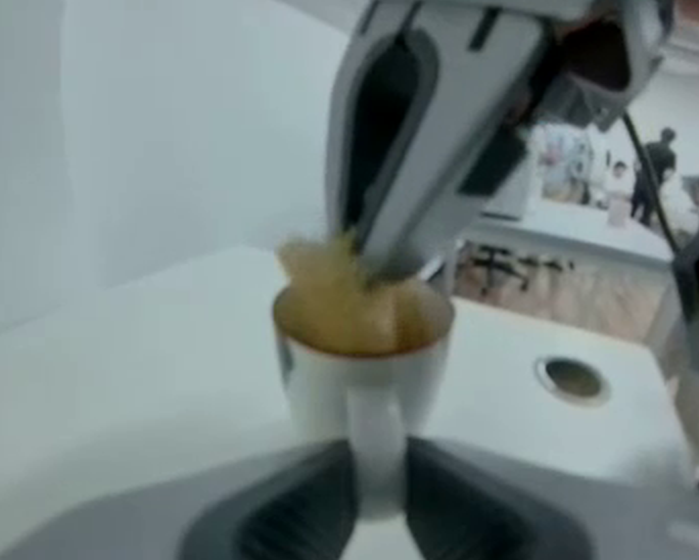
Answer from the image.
1. How far off is the spot at (342,366) from whoever took this picture?
1: 11.4 cm
2: 7.1 cm
1
2. Report the depth value at the small white cup at (360,368).
1: 11.5 cm
2: 30.8 cm
3: 18.9 cm
4: 7.1 cm
1
3. Find the depth of the spot at (197,68).
1: 28.0 cm
2: 104.2 cm
3: 54.0 cm
3
4. The spot at (573,317) closer than the spot at (434,3)?
1: Yes
2: No
2
5. Report the point-to-point distance between the small white cup at (360,368) and the spot at (197,68).
1: 213.4 cm
2: 41.2 cm
3: 123.3 cm
4: 71.3 cm
4
